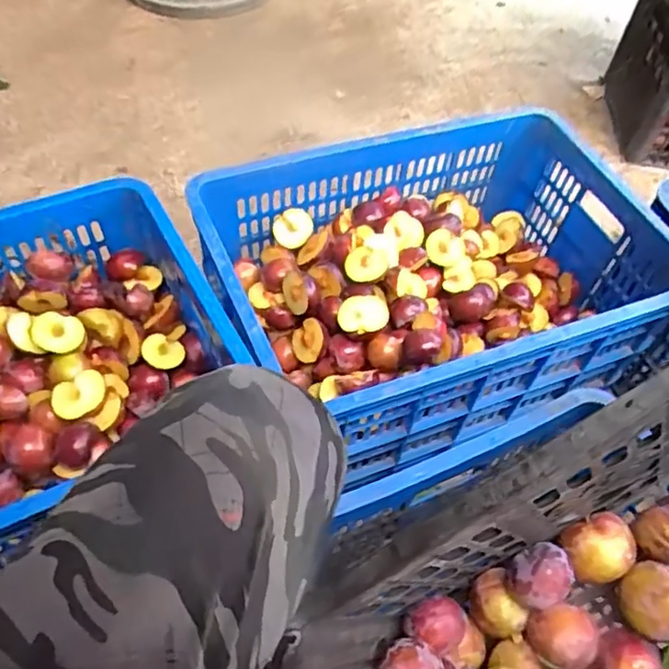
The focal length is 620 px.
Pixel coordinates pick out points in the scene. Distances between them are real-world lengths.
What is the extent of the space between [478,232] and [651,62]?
0.834m

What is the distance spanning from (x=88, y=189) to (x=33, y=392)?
0.786ft

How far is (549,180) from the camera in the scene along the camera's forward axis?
97.0 centimetres

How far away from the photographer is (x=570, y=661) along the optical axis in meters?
0.479

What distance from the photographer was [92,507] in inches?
13.40

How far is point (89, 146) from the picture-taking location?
126.3 cm

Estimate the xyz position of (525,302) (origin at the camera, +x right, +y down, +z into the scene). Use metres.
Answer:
(0.256, -0.042, 0.827)

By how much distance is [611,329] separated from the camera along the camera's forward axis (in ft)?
2.279

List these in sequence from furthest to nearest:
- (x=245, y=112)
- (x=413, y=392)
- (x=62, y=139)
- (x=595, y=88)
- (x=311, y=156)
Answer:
(x=595, y=88), (x=245, y=112), (x=62, y=139), (x=311, y=156), (x=413, y=392)

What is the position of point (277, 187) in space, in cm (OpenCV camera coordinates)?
(-7.5, -19.2, 82.5)

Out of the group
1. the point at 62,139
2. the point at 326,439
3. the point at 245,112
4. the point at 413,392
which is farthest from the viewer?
the point at 245,112

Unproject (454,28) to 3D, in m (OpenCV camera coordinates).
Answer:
(0.340, -0.862, 1.784)

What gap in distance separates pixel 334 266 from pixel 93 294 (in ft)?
0.970

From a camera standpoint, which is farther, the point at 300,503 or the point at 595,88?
the point at 595,88

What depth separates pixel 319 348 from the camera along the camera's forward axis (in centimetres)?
74.7

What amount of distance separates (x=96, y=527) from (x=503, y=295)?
63.6cm

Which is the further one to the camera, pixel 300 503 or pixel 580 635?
pixel 580 635

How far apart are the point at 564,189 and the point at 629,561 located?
626 millimetres

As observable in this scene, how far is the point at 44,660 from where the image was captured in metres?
0.308

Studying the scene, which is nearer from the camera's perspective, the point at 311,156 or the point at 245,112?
the point at 311,156

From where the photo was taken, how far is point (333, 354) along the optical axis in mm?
741

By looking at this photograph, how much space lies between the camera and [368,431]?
68.0 centimetres

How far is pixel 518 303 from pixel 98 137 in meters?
0.924
